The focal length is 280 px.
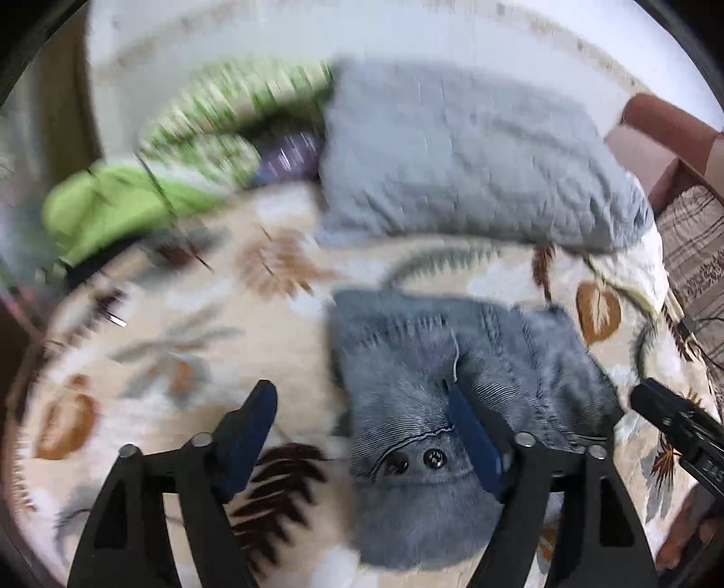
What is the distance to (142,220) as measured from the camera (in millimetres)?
311

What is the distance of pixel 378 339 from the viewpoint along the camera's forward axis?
0.21 metres

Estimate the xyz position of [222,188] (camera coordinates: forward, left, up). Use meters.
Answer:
(0.378, 0.223, 0.199)

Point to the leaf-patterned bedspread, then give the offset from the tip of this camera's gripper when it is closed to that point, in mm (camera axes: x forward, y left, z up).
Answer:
(204,326), offset (147, 176, 18)

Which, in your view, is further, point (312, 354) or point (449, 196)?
point (449, 196)

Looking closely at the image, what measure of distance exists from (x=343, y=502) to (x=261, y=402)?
13.5 centimetres

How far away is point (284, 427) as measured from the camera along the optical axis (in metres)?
0.21

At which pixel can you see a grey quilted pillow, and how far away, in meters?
(471, 163), 0.325 meters

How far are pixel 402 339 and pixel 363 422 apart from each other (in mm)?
70

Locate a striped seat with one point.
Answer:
[693, 253]

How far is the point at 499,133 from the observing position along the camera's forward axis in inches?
12.95

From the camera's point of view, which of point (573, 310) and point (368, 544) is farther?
point (573, 310)

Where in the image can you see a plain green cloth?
[109,204]

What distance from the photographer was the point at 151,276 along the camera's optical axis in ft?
1.10

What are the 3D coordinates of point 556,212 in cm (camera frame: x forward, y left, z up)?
(32.9, -30.0, 15.1)

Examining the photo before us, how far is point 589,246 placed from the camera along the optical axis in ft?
1.22

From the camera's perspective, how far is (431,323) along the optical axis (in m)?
0.21

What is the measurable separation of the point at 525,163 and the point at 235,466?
46.3 cm

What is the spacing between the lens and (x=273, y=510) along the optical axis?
161 millimetres

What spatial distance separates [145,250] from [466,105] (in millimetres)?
559

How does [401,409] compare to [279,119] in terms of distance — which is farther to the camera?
[279,119]
